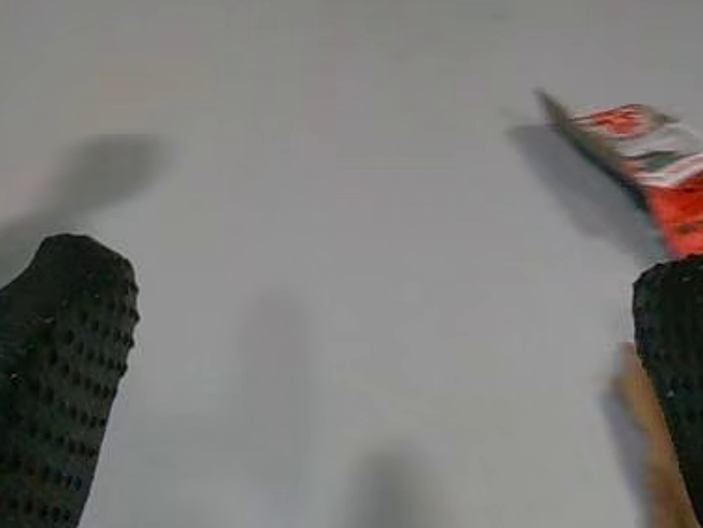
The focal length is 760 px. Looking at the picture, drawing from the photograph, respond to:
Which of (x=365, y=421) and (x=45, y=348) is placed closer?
(x=45, y=348)

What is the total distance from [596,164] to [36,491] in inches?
10.58

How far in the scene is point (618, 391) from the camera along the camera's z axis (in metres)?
0.215

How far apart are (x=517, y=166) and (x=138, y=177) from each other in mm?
152

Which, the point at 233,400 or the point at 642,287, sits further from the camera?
the point at 233,400

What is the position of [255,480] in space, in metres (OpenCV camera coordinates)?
(-0.024, 0.054, 0.193)

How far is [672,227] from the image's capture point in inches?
9.83

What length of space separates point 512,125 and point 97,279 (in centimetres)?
26.6

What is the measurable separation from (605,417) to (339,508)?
0.252 feet

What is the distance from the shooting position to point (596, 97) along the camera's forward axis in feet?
1.128

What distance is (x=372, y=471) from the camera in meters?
0.195

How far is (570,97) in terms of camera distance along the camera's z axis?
13.55 inches

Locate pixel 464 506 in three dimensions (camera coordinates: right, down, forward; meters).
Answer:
(0.027, 0.059, 0.188)

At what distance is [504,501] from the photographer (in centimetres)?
18.9

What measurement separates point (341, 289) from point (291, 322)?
0.071 ft

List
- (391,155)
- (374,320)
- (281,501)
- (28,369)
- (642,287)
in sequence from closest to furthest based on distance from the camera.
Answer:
(28,369) < (642,287) < (281,501) < (374,320) < (391,155)

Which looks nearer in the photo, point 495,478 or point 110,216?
point 495,478

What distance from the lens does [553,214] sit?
277 millimetres

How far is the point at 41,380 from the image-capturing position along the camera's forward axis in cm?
7.2

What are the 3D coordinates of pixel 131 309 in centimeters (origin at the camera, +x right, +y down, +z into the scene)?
(-2.9, 0.6, 9.8)

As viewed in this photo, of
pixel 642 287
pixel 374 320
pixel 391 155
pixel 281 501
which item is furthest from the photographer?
pixel 391 155

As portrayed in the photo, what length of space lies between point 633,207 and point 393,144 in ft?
0.323

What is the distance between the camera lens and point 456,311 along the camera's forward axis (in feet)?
0.782
